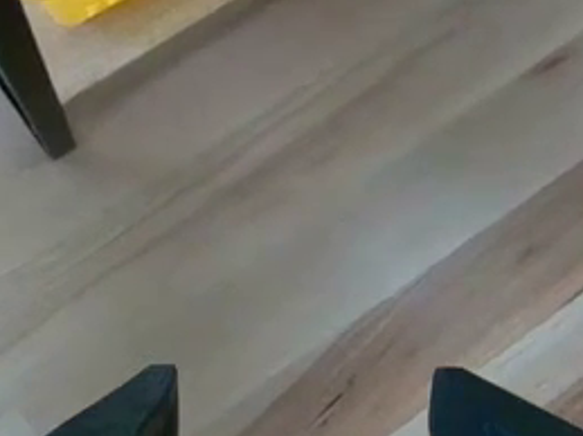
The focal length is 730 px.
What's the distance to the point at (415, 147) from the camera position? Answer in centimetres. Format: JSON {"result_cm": 30.0}
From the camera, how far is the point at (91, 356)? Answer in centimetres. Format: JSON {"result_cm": 26.6}
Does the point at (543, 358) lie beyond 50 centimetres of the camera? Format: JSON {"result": false}
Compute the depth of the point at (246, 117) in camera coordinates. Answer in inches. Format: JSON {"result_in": 11.4}
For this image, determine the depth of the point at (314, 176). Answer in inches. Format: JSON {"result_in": 11.5}
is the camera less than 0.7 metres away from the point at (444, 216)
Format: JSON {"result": true}
